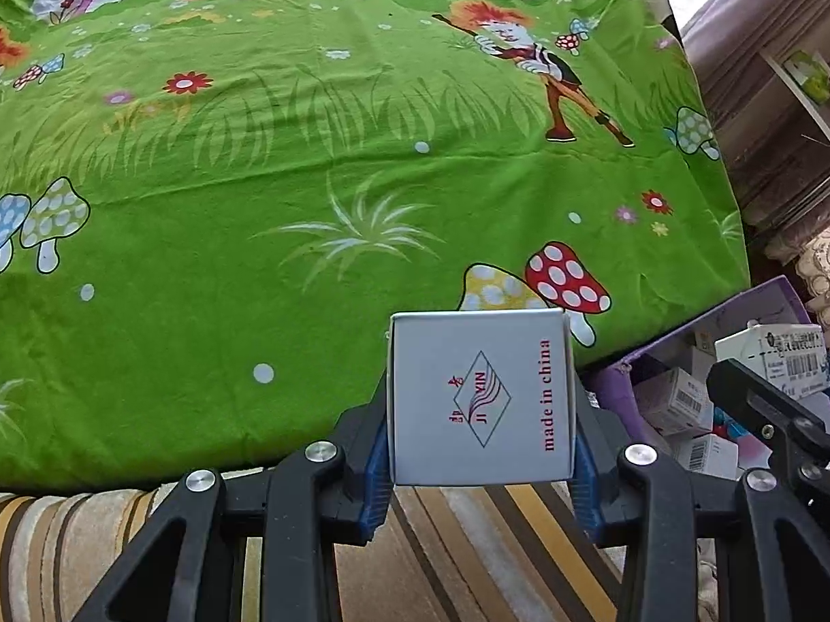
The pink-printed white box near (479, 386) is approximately 4.0 centimeters in width.
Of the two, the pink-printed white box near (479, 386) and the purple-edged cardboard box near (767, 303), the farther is the purple-edged cardboard box.
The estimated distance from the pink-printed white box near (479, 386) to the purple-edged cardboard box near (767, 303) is 46.2 centimeters.
